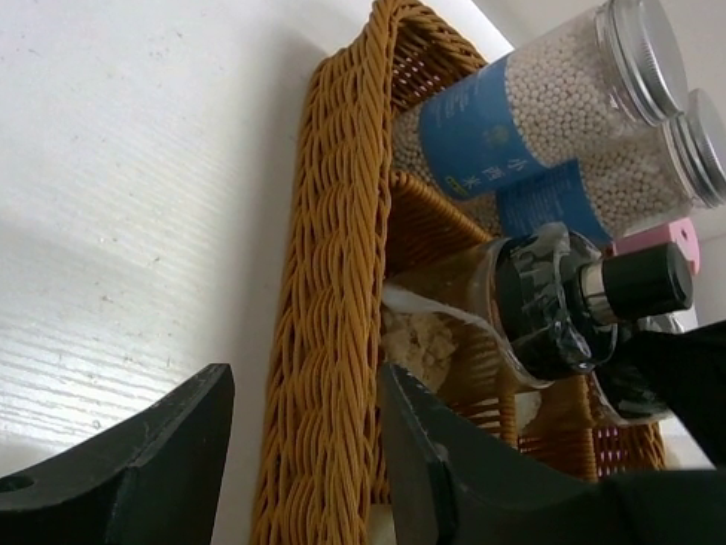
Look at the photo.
Query: which is deeper the surface at (100, 73) or the surface at (311, 14)
Result: the surface at (311, 14)
Query: For this image, determine the depth of the surface at (719, 69). Roughly is fine.
Result: 63cm
Query: Is it more than 70cm from the camera to the surface at (470, 70)?
Result: no
Query: The surface at (719, 69) and the surface at (95, 110): distance? Roughly is fine.
Result: 64cm
Query: What is the true 3D distance from the surface at (250, 192) to the surface at (311, 14)? Roughly is fine.
Result: 14cm
